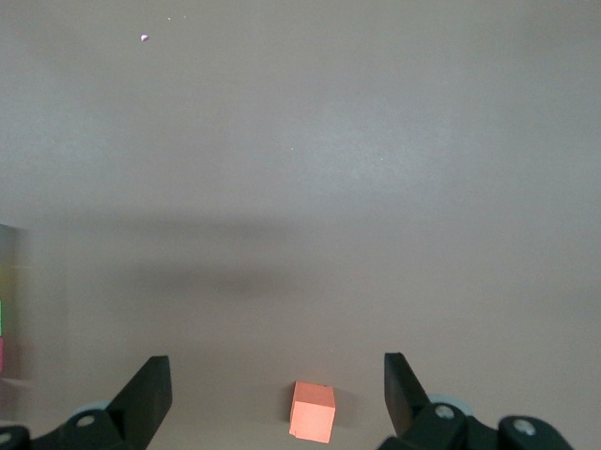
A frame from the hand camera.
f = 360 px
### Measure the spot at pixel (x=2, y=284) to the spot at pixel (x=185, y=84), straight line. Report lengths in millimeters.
about 431 millimeters

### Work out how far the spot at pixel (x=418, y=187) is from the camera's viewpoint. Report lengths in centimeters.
about 55.6 centimeters

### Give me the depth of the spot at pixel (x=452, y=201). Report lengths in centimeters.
about 55.9 centimeters

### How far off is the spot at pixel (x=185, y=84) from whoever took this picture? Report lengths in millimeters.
about 537 millimeters

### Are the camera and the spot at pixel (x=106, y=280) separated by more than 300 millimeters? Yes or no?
yes

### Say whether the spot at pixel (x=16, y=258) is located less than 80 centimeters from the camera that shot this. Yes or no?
yes

